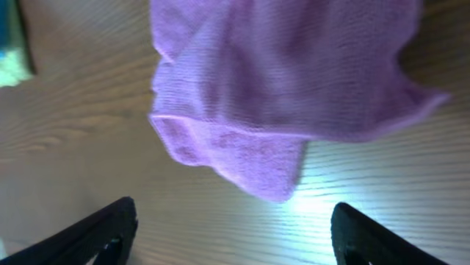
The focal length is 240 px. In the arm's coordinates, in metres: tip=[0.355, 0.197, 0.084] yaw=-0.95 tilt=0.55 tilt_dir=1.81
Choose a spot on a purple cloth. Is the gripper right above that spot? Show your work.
Purple cloth: pixel (280, 76)
Going straight down, the gripper lands at: (295, 155)
Error right in the picture ≈ -0.003 m
Error up in the picture ≈ 0.055 m
Picture right, in the arm's axes = (cos(yaw), sin(yaw)) = (cos(-0.95), sin(-0.95)) = (0.582, -0.813)
Picture up, in the arm's axes = (-sin(yaw), cos(yaw)) = (0.813, 0.582)
Move = error right * picture right + error up * picture up = -0.003 * (0.582, -0.813) + 0.055 * (0.813, 0.582) = (0.043, 0.034) m
New position = tip + move = (0.355, 0.197) + (0.043, 0.034) = (0.398, 0.231) m
Distance to move = sqrt(0.043^2 + 0.034^2) = 0.055 m
Lined up (within 0.02 m)? 0.055 >= 0.02, so no
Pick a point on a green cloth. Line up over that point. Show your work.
Green cloth: pixel (15, 71)
Going straight down, the gripper lands at: (295, 155)
Error right in the picture ≈ -0.396 m
Error up in the picture ≈ 0.060 m
Picture right, in the arm's axes = (cos(yaw), sin(yaw)) = (cos(-0.95), sin(-0.95)) = (0.582, -0.813)
Picture up, in the arm's axes = (-sin(yaw), cos(yaw)) = (0.813, 0.582)
Move = error right * picture right + error up * picture up = -0.396 * (0.582, -0.813) + 0.060 * (0.813, 0.582) = (-0.182, 0.357) m
New position = tip + move = (0.355, 0.197) + (-0.182, 0.357) = (0.173, 0.554) m
Distance to move = sqrt((-0.182)^2 + 0.357^2) = 0.401 m
Lined up before the move (within 0.02 m)? 0.401 >= 0.02, so no
